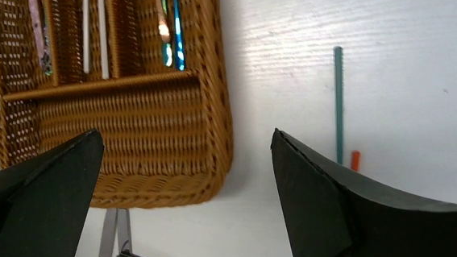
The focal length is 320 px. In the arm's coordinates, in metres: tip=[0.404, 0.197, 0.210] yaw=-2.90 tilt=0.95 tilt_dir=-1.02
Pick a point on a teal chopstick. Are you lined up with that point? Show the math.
Teal chopstick: at (338, 51)
Where the gripper would land, going straight down: (266, 119)
Offset right in the picture ≈ 0.069 m
Offset up in the picture ≈ 0.065 m
Picture right, in the arm's axes = (cos(yaw), sin(yaw)) = (cos(-2.90), sin(-2.90)) = (-0.971, -0.239)
Picture up, in the arm's axes = (-sin(yaw), cos(yaw)) = (0.239, -0.971)
Move = offset right × picture right + offset up × picture up = 0.069 × (-0.971, -0.239) + 0.065 × (0.239, -0.971) = (-0.051, -0.080) m
Goal = tip + move = (0.404, 0.197) + (-0.051, -0.080) = (0.353, 0.117) m
Length of the move = √((-0.051)² + (-0.080)²) = 0.095 m
Lined up (within 0.02 m)? 0.095 ≥ 0.02, so no
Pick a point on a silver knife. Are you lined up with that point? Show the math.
Silver knife: at (111, 218)
Where the gripper would land, going straight down: (266, 119)
Offset right in the picture ≈ -0.195 m
Offset up in the picture ≈ -0.133 m
Picture right, in the arm's axes = (cos(yaw), sin(yaw)) = (cos(-2.90), sin(-2.90)) = (-0.971, -0.239)
Picture up, in the arm's axes = (-sin(yaw), cos(yaw)) = (0.239, -0.971)
Move = offset right × picture right + offset up × picture up = -0.195 × (-0.971, -0.239) + (-0.133) × (0.239, -0.971) = (0.158, 0.176) m
Goal = tip + move = (0.404, 0.197) + (0.158, 0.176) = (0.562, 0.373) m
Length of the move = √(0.158² + 0.176²) = 0.237 m
Lined up (within 0.02 m)? 0.237 ≥ 0.02, so no
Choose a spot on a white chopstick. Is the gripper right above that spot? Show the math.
White chopstick: at (104, 50)
Where the gripper would land, going straight down: (266, 119)
Offset right in the picture ≈ -0.193 m
Offset up in the picture ≈ 0.078 m
Picture right, in the arm's axes = (cos(yaw), sin(yaw)) = (cos(-2.90), sin(-2.90)) = (-0.971, -0.239)
Picture up, in the arm's axes = (-sin(yaw), cos(yaw)) = (0.239, -0.971)
Move = offset right × picture right + offset up × picture up = -0.193 × (-0.971, -0.239) + 0.078 × (0.239, -0.971) = (0.206, -0.030) m
Goal = tip + move = (0.404, 0.197) + (0.206, -0.030) = (0.610, 0.167) m
Length of the move = √(0.206² + (-0.030)²) = 0.208 m
Lined up (within 0.02 m)? 0.208 ≥ 0.02, so no
